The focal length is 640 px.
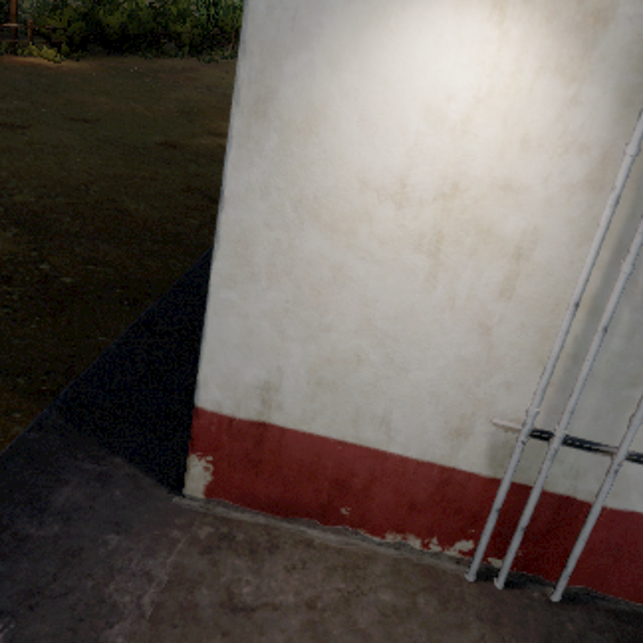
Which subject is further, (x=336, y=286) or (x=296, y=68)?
(x=336, y=286)

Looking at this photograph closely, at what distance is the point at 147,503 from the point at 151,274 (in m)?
3.70

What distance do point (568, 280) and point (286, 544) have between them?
8.34 feet

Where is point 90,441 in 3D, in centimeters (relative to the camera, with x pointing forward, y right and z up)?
(499, -170, -87)

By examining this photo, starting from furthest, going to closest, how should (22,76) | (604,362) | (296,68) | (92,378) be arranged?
(22,76) → (92,378) → (604,362) → (296,68)

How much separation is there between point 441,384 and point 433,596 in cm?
144

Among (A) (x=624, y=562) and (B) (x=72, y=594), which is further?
(A) (x=624, y=562)

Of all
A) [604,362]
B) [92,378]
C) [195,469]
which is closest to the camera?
[604,362]

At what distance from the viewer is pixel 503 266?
3.50 m

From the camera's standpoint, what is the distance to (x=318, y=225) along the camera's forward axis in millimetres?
3591

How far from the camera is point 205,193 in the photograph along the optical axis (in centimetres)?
1070

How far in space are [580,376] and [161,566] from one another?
110 inches

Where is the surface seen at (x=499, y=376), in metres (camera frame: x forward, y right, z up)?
(3.81, 1.09, -0.32)

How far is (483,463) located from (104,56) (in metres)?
23.0

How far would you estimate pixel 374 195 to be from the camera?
136 inches

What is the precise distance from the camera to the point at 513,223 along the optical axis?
3.38m

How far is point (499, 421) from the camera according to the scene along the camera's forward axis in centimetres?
391

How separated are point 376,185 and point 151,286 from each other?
4582 mm

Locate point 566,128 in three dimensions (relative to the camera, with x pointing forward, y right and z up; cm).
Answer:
(311, 127, 100)

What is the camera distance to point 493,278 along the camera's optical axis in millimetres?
3543

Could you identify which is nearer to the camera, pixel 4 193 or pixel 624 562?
pixel 624 562

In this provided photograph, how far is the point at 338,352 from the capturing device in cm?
393

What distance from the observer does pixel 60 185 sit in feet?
31.8
